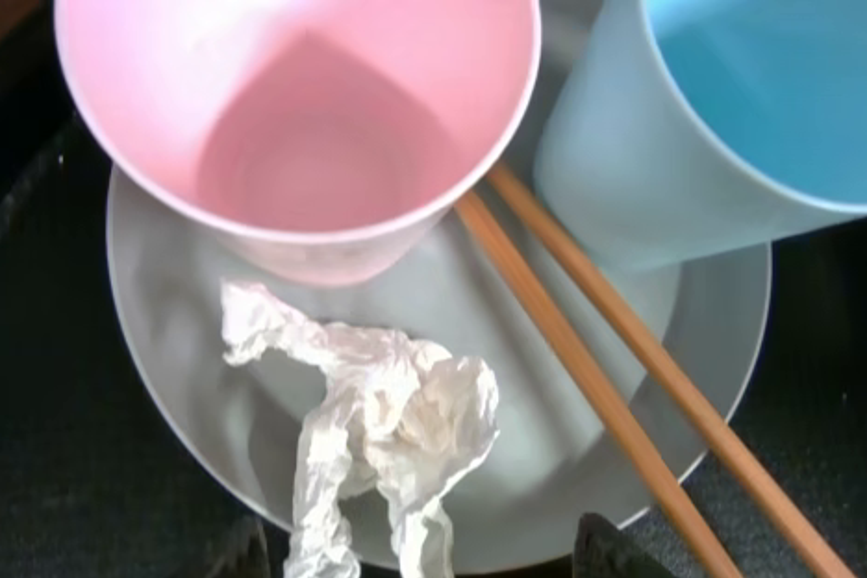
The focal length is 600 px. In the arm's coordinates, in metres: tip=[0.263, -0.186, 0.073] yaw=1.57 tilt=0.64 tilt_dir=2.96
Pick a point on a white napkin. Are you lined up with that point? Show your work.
White napkin: pixel (397, 432)
Spot straight below the gripper: (396, 516)
Gap right in the image ~ 0.000 m
Gap up in the image ~ 0.018 m
Image right, in the arm's axes = (cos(yaw), sin(yaw)) = (cos(1.57), sin(1.57)) = (0.001, 1.000)
Image up, in the arm's axes = (-sin(yaw), cos(yaw)) = (-1.000, 0.001)
Move = gap right * image right + gap up * image up = 0.000 * (0.001, 1.000) + 0.018 * (-1.000, 0.001) = (-0.018, 0.000) m
New position = tip + move = (0.263, -0.186) + (-0.018, 0.000) = (0.245, -0.186) m
Length of the move = sqrt((-0.018)**2 + 0.000**2) = 0.018 m
Lined up (within 0.02 m)? 0.018 < 0.02, so yes
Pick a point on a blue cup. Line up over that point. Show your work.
Blue cup: pixel (825, 89)
Spot straight below the gripper: (396, 516)
Gap right in the image ~ 0.103 m
Gap up in the image ~ 0.103 m
Image right, in the arm's axes = (cos(yaw), sin(yaw)) = (cos(1.57), sin(1.57)) = (0.001, 1.000)
Image up, in the arm's axes = (-sin(yaw), cos(yaw)) = (-1.000, 0.001)
Move = gap right * image right + gap up * image up = 0.103 * (0.001, 1.000) + 0.103 * (-1.000, 0.001) = (-0.103, 0.103) m
New position = tip + move = (0.263, -0.186) + (-0.103, 0.103) = (0.160, -0.083) m
Length of the move = sqrt((-0.103)**2 + 0.103**2) = 0.146 m
Lined up already (within 0.02 m)? 0.146 >= 0.02, so no
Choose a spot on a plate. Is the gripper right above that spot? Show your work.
Plate: pixel (554, 475)
Spot straight below the gripper: (396, 516)
Gap right in the image ~ 0.051 m
Gap up in the image ~ 0.007 m
Image right, in the arm's axes = (cos(yaw), sin(yaw)) = (cos(1.57), sin(1.57)) = (0.001, 1.000)
Image up, in the arm's axes = (-sin(yaw), cos(yaw)) = (-1.000, 0.001)
Move = gap right * image right + gap up * image up = 0.051 * (0.001, 1.000) + 0.007 * (-1.000, 0.001) = (-0.007, 0.051) m
New position = tip + move = (0.263, -0.186) + (-0.007, 0.051) = (0.256, -0.135) m
Length of the move = sqrt((-0.007)**2 + 0.051**2) = 0.051 m
Lined up (within 0.02 m)? 0.051 >= 0.02, so no
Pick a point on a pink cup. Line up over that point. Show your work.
Pink cup: pixel (306, 119)
Spot straight below the gripper: (396, 516)
Gap right in the image ~ -0.026 m
Gap up in the image ~ 0.111 m
Image right, in the arm's axes = (cos(yaw), sin(yaw)) = (cos(1.57), sin(1.57)) = (0.001, 1.000)
Image up, in the arm's axes = (-sin(yaw), cos(yaw)) = (-1.000, 0.001)
Move = gap right * image right + gap up * image up = -0.026 * (0.001, 1.000) + 0.111 * (-1.000, 0.001) = (-0.111, -0.026) m
New position = tip + move = (0.263, -0.186) + (-0.111, -0.026) = (0.152, -0.212) m
Length of the move = sqrt((-0.111)**2 + (-0.026)**2) = 0.114 m
Lined up already (within 0.02 m)? 0.114 >= 0.02, so no
